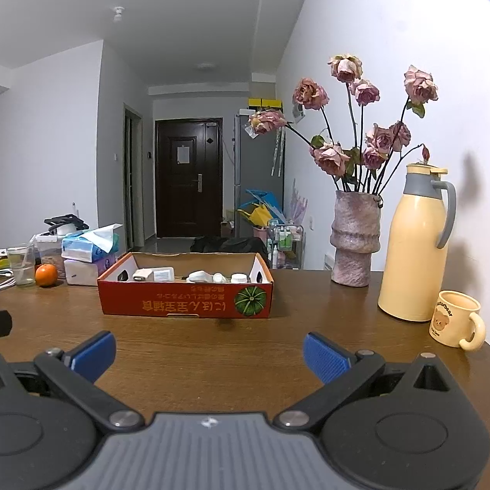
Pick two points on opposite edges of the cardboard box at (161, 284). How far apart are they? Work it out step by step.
Real size: about 32.1 cm
Endpoints: (98, 284), (273, 285)
Size in pixels = sqrt((273 - 98)^2 + (285 - 284)^2) = 175 px
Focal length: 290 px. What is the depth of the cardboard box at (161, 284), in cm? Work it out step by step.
Distance from the camera = focal length * real size / size in pixels = 290 * 32.1 / 175 = 53.2 cm
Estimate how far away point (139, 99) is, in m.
3.81
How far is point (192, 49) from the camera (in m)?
2.85
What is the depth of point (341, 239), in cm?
66.4
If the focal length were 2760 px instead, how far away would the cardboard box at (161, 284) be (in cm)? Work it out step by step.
Distance from the camera = focal length * real size / size in pixels = 2760 * 32.1 / 175 = 506.3 cm
